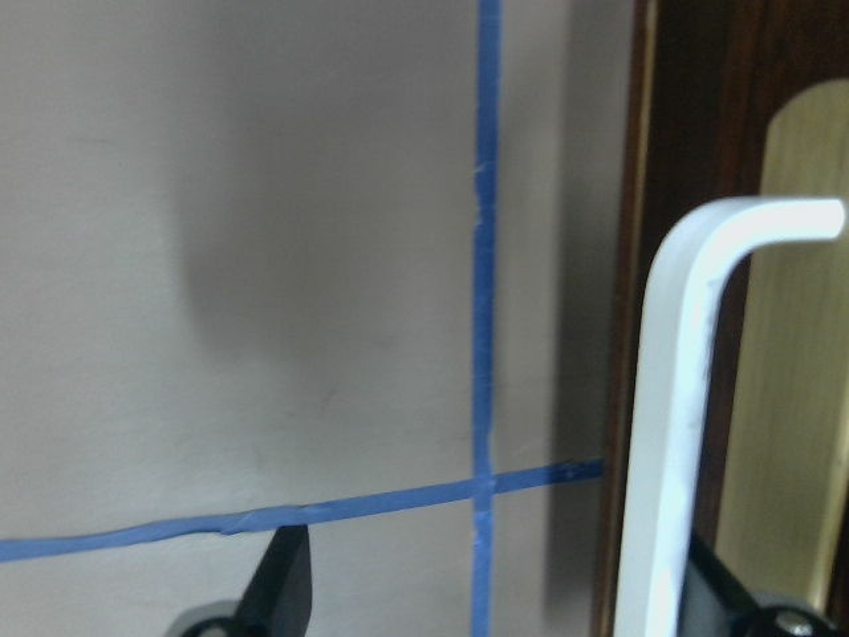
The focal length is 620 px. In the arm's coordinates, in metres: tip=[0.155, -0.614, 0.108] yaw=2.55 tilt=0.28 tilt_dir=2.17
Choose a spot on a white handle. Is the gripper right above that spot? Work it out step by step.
White handle: pixel (703, 248)
Spot straight below the gripper: (389, 400)
Error right in the picture ≈ 0.046 m
Error up in the picture ≈ 0.075 m
Picture right, in the arm's axes = (cos(yaw), sin(yaw)) = (cos(2.55), sin(2.55)) = (-0.830, 0.558)
Picture up, in the arm's axes = (-sin(yaw), cos(yaw)) = (-0.558, -0.830)
Move = error right × picture right + error up × picture up = 0.046 × (-0.830, 0.558) + 0.075 × (-0.558, -0.830) = (-0.080, -0.037) m
New position = tip + move = (0.155, -0.614) + (-0.080, -0.037) = (0.075, -0.651) m
Distance to move = √((-0.080)² + (-0.037)²) = 0.088 m
Lined up (within 0.02 m)? 0.088 ≥ 0.02, so no
